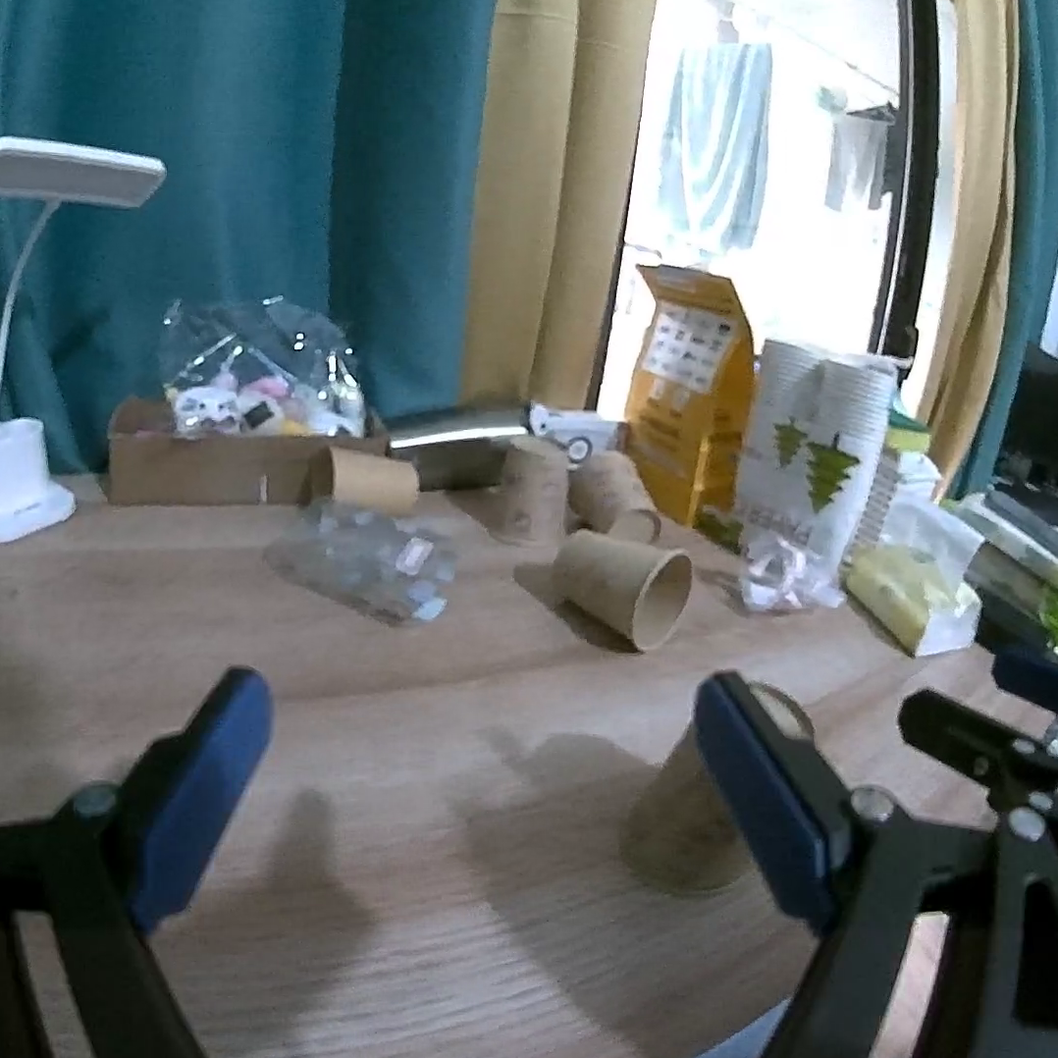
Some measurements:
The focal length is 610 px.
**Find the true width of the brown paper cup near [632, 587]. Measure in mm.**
Somewhere near 60 millimetres.

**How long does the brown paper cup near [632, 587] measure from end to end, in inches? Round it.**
I'd guess 4 inches.

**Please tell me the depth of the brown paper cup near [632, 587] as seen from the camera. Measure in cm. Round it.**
Around 38 centimetres.

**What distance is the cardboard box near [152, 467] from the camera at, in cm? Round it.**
47 centimetres, roughly.

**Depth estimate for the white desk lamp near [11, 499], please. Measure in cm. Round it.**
Around 40 centimetres.

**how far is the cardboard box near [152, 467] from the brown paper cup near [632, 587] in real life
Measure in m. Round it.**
Straight line: 0.41 metres.

